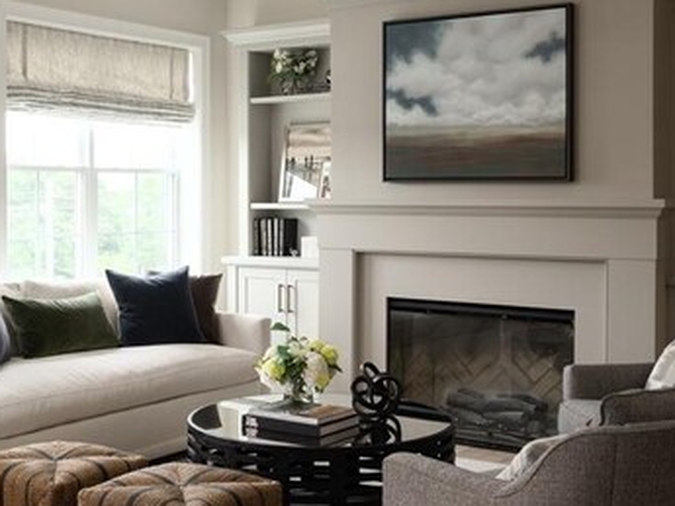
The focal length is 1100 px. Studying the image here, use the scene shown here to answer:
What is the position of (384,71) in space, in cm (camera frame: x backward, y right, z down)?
(-583, 25, -97)

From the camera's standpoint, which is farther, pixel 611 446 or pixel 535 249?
pixel 535 249

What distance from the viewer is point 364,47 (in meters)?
5.91

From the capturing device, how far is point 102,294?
5.77 m

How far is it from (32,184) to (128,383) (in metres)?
1.59

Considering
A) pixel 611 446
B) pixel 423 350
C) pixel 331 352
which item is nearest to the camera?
pixel 611 446

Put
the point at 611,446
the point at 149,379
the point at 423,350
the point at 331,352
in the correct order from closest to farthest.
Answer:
the point at 611,446 → the point at 331,352 → the point at 149,379 → the point at 423,350

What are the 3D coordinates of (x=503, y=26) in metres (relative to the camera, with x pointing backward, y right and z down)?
(-5.45, 0.82, -1.12)

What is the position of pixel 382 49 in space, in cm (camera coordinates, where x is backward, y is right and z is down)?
(-584, 24, -108)

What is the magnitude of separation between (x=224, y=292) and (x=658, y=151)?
2.96 meters

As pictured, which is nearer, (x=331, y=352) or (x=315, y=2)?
(x=331, y=352)

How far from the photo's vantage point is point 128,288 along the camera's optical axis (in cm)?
564

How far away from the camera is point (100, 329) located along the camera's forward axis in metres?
5.41

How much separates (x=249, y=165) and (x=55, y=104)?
1486mm

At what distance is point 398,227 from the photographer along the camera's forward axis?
584 cm

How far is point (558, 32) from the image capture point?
17.5 feet

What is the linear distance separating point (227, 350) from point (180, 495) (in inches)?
99.8

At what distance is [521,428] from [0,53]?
10.8ft

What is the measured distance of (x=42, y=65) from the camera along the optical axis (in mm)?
5875

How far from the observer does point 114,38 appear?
6.33 meters

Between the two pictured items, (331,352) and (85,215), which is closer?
(331,352)

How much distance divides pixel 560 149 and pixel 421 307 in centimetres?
115

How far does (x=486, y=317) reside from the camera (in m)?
5.74
